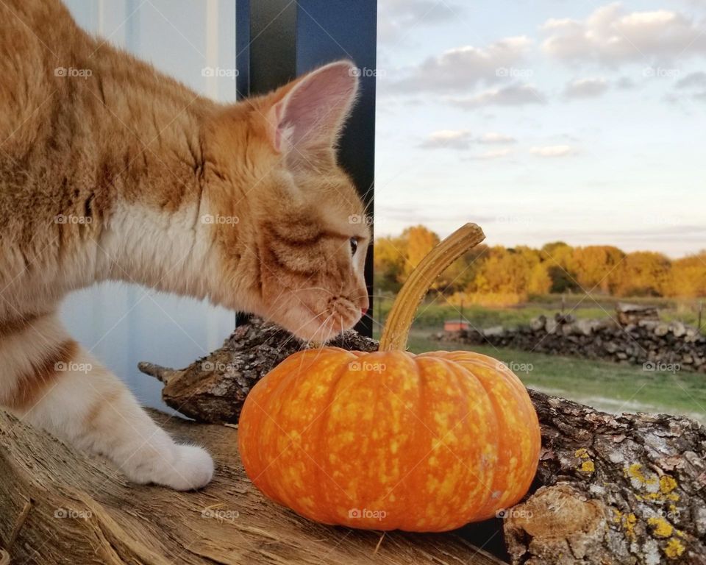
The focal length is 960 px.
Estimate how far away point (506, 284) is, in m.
0.602
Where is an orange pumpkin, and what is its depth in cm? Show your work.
Pixel: (393, 427)
Opposite edges: (241, 445), (535, 412)
Apparent size = √((535 - 241)² + (445 - 412)²) = 296 px
Actual size ≈ 11.7 cm
Distance = focal length · actual size / apparent size = 960 · 11.7 / 296 = 37.9 cm
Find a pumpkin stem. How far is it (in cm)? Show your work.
Pixel: (423, 284)
Opposite edges: (379, 349), (469, 224)
Apparent size = √((469 - 379)² + (349 - 224)²) = 154 px
Actual size ≈ 6.6 cm
Distance = focal length · actual size / apparent size = 960 · 6.6 / 154 = 41.1 cm
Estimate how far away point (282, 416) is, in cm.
38.5
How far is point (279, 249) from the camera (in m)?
0.414
